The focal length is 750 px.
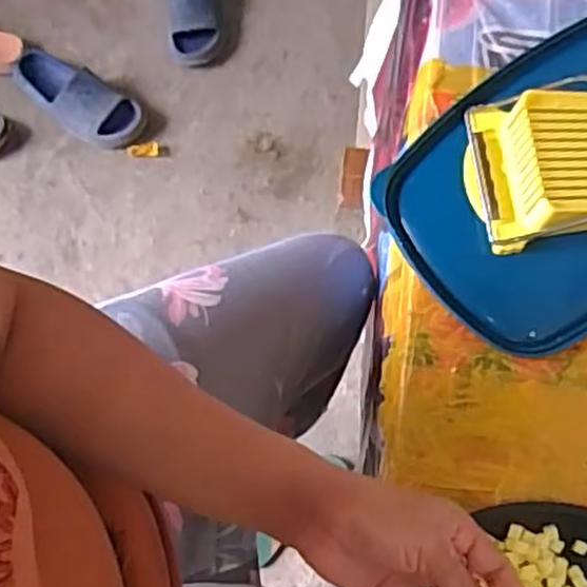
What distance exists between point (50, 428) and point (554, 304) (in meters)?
0.392

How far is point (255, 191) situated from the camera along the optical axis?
1475 millimetres

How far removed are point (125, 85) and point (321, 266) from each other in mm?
977

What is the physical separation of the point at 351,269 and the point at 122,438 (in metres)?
0.360

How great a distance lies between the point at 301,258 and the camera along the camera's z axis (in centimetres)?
68.6

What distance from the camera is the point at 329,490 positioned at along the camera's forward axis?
1.302ft

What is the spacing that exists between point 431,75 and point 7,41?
1.126 metres

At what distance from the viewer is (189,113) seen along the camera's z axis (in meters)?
1.508

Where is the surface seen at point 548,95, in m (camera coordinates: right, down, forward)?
(0.201, -0.151, 0.608)

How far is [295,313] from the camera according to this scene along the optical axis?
639 millimetres

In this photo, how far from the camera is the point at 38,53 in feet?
4.949

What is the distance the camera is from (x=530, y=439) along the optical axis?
1.826 feet

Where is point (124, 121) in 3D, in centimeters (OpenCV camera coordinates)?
(-30.6, -30.4, 145.4)

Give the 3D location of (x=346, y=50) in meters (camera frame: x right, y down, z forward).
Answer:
(0.109, -0.469, 1.568)

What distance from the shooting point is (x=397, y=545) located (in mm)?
379

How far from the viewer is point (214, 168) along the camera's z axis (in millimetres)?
1481

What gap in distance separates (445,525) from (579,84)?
0.392 m
